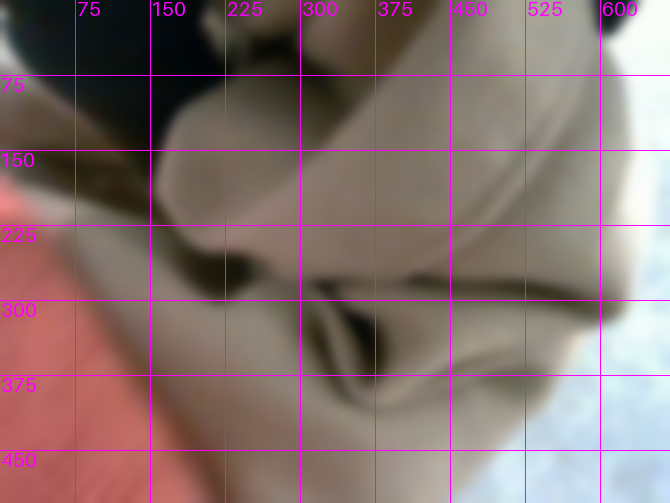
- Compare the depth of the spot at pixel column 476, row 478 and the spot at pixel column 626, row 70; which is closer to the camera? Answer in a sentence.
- From the camera's viewpoint, the closer of the spot at pixel column 476, row 478 and the spot at pixel column 626, row 70 is the spot at pixel column 476, row 478.
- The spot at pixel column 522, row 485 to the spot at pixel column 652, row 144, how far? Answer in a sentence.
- Between the spot at pixel column 522, row 485 and the spot at pixel column 652, row 144, the distance is 16.5 inches.
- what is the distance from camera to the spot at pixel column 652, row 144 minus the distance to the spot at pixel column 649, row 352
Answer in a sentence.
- The range offset of the spot at pixel column 652, row 144 beyond the spot at pixel column 649, row 352 is 2.9 inches.
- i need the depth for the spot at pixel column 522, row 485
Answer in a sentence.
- The camera sees the spot at pixel column 522, row 485 at a depth of 15.5 inches.
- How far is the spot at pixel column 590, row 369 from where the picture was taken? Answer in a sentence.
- Looking through the camera, the spot at pixel column 590, row 369 is about 16.5 inches away.
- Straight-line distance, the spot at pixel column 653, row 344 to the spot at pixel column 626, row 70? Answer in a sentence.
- From the spot at pixel column 653, row 344 to the spot at pixel column 626, row 70 it is 13.7 inches.
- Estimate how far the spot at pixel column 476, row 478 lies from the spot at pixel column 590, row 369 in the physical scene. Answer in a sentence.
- The real-world distance between the spot at pixel column 590, row 369 and the spot at pixel column 476, row 478 is approximately 6.3 inches.
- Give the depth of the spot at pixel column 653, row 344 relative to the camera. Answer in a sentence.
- Relative to the camera, the spot at pixel column 653, row 344 sits at a depth of 16.5 inches.
